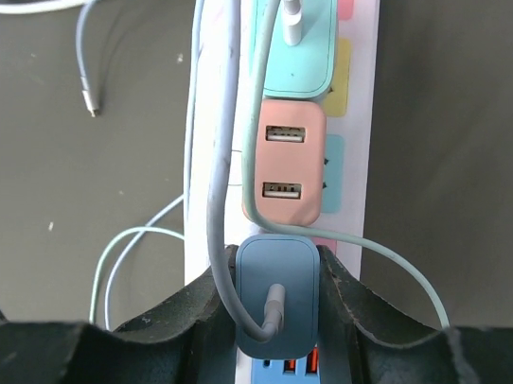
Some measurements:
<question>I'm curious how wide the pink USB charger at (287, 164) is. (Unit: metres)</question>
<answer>0.022 metres</answer>
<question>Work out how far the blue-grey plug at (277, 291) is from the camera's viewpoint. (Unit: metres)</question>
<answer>0.114 metres</answer>
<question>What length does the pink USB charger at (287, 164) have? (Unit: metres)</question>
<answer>0.039 metres</answer>
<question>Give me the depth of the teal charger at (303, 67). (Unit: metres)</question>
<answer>0.121 metres</answer>
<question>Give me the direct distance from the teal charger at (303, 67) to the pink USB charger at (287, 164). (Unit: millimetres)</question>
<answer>33 millimetres</answer>
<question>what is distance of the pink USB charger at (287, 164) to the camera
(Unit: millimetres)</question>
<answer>118 millimetres</answer>
